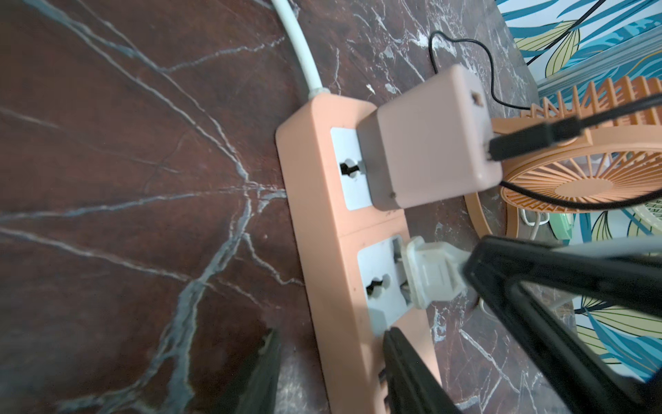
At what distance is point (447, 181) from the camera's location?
0.08 metres

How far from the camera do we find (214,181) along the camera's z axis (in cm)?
9.6

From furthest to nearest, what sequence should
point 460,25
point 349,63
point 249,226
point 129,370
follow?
point 460,25 → point 349,63 → point 249,226 → point 129,370

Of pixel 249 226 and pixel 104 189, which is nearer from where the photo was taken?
pixel 104 189

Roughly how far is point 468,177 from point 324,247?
58 mm

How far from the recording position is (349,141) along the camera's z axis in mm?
102

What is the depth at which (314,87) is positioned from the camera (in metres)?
0.12

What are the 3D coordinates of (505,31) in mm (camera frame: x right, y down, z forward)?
(375, -349, 494)

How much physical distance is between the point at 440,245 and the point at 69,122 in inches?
5.37

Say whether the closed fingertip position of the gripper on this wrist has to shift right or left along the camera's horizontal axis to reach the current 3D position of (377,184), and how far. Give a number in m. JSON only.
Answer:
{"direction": "right", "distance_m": 0.020}

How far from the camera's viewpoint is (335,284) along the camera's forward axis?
97 millimetres

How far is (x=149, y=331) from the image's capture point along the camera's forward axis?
76 mm

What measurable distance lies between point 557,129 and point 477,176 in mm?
25

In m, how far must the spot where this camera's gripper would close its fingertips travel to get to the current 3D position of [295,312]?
0.02

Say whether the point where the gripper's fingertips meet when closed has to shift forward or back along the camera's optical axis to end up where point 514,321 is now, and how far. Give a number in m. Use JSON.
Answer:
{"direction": "back", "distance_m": 0.019}

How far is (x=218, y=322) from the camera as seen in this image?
3.50 inches

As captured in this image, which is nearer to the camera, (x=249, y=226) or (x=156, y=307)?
(x=156, y=307)

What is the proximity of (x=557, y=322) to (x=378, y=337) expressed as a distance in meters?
0.06

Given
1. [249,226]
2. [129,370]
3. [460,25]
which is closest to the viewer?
[129,370]

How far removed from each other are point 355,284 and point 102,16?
0.13 metres

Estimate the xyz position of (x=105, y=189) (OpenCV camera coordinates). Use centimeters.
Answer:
(-7.3, -0.5, 7.5)

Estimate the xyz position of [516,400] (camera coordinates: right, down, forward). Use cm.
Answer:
(19.8, 19.2, 24.5)

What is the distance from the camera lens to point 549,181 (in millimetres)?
220

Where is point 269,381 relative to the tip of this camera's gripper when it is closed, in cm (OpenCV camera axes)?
(-2.1, 0.7, -1.4)

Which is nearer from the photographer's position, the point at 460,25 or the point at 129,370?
the point at 129,370

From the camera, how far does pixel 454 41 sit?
289mm
